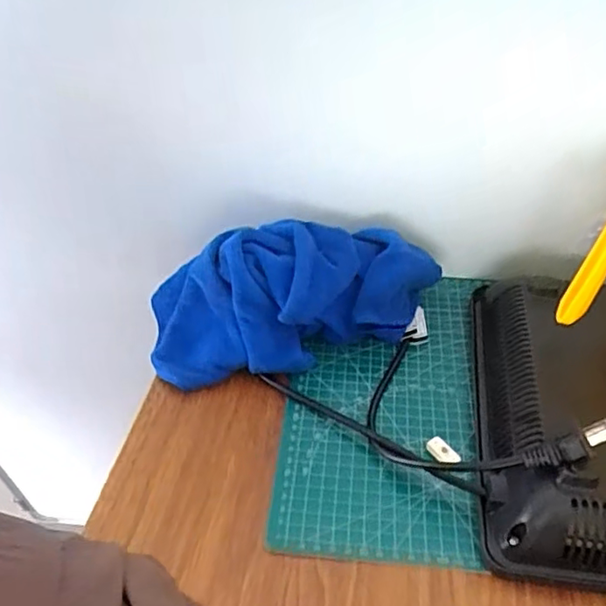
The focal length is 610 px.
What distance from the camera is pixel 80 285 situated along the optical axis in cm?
72.4

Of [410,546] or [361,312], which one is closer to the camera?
[410,546]

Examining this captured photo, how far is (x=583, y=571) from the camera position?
1.163 ft

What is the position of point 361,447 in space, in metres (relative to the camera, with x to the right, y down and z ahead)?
(0.043, 0.106, 0.440)

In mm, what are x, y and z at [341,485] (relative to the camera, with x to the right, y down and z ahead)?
(27, 127, 417)

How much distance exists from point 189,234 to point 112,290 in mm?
138

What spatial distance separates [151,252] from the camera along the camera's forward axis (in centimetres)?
67.3

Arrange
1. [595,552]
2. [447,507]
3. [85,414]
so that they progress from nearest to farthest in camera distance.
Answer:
[595,552] → [447,507] → [85,414]

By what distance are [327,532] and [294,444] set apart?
0.07 metres

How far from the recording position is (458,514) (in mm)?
398

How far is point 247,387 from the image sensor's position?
48.7 cm

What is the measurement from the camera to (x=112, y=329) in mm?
777

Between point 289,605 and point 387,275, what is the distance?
261 mm

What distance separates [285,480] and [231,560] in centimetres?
6.6

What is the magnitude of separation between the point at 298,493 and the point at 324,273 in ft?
0.56

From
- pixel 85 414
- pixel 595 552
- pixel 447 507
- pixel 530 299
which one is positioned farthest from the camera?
pixel 85 414

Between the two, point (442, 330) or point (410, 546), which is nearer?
point (410, 546)

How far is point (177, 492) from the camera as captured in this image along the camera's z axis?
1.369 ft

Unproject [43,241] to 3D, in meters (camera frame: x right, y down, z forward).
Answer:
(-0.279, -0.065, 0.671)

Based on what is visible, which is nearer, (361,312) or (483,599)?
(483,599)

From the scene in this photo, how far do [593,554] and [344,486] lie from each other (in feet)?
0.53

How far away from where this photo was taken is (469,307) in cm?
55.9

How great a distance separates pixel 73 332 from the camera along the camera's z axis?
78.8cm
